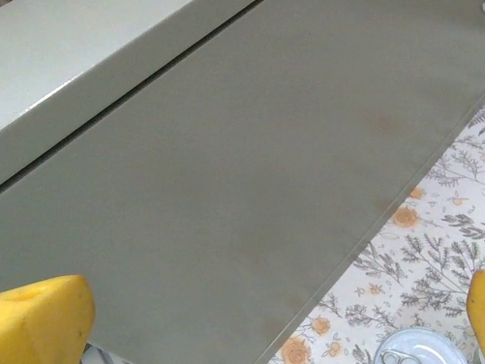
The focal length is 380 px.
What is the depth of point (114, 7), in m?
0.22
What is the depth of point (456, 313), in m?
0.37
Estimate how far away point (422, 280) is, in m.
0.40
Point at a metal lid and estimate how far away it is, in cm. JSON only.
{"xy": [415, 353], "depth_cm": 30.7}
